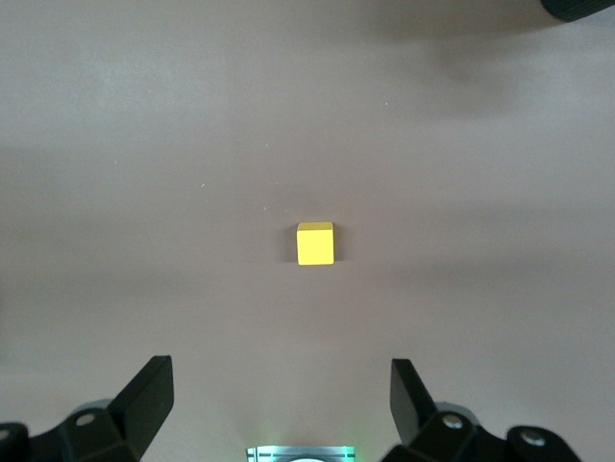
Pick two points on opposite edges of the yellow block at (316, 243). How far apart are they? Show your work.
Actual size ~ 5.1 cm
Endpoints: (296, 243), (333, 243)
Apparent size = 333 - 296 = 37 px
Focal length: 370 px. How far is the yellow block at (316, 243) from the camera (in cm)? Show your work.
Depth = focal length * actual size / apparent size = 370 * 5.1 / 37 = 51.0 cm
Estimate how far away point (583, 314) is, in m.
0.57
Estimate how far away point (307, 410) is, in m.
0.64
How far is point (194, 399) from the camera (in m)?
0.64
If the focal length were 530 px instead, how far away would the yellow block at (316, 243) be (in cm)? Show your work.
Depth = focal length * actual size / apparent size = 530 * 5.1 / 37 = 73.1 cm
